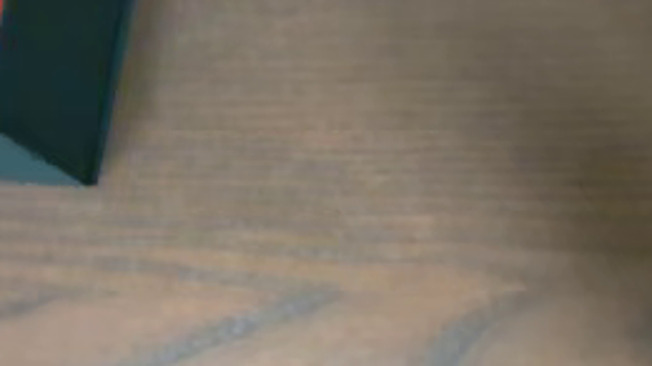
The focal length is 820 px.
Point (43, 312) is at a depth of 13.7 in.
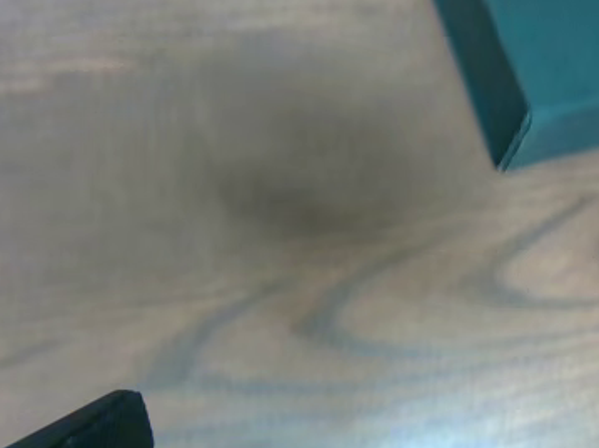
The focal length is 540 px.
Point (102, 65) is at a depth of 16.2 in.
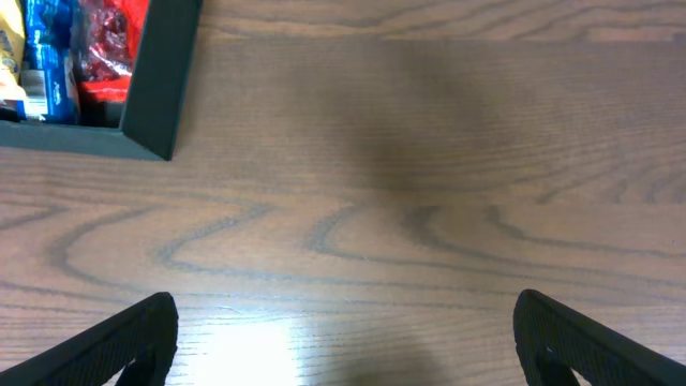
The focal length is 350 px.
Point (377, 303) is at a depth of 12.4 in.
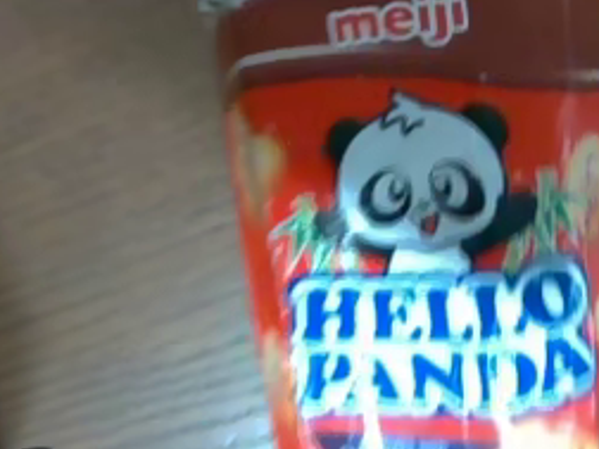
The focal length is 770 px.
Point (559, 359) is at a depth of 5.1 in.
